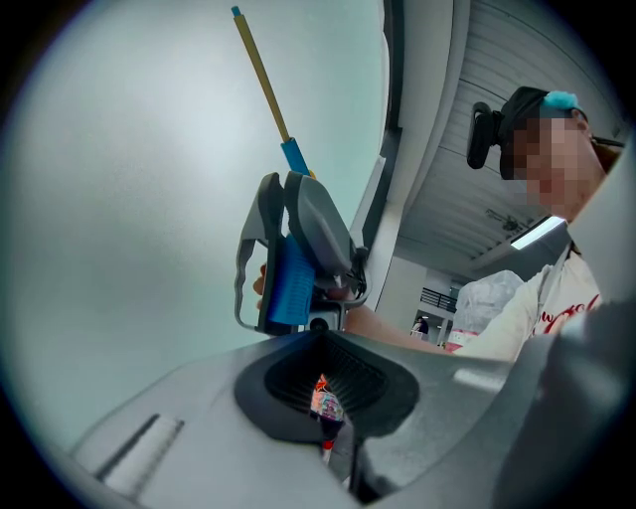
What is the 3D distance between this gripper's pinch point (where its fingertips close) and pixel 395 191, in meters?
1.945

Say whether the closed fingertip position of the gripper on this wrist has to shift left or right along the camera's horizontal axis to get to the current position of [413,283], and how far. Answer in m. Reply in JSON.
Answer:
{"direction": "right", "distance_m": 0.969}

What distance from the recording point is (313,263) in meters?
0.108

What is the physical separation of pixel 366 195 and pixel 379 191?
10.6cm

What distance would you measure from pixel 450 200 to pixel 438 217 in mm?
390

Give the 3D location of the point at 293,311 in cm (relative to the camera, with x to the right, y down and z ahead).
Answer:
(-1.9, 4.1, 10.1)

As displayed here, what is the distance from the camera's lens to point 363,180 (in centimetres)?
67.5

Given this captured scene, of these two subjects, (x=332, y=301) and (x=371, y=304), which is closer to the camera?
(x=332, y=301)

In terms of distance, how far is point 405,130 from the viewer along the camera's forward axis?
94.8 centimetres

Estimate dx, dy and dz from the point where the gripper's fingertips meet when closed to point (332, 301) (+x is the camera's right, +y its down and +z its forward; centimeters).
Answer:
(0.5, -0.5, 3.6)

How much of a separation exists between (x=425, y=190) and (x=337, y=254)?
2229 mm

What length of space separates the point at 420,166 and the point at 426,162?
3.13 inches

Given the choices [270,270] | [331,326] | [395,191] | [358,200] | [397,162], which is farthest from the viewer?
[395,191]

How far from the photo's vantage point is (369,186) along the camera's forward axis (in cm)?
74.5

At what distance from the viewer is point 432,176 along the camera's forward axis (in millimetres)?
1421

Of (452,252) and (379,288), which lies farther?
(452,252)

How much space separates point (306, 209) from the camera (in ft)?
0.256

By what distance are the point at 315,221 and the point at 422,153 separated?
5.385ft

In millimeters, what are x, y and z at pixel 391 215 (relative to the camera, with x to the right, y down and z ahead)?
(897, -495, 1751)

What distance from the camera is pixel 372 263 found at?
5.164 feet

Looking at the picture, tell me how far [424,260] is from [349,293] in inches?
150.80

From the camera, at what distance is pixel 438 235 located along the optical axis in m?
2.221

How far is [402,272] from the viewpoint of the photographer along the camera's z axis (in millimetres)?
1463

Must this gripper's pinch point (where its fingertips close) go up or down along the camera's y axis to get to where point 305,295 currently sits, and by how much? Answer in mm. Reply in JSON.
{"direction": "up", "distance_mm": 23}

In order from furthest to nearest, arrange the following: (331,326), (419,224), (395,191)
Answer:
(419,224) > (395,191) > (331,326)

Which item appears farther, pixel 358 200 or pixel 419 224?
pixel 419 224

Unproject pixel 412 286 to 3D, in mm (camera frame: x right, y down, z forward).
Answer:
(960, 337, 1383)
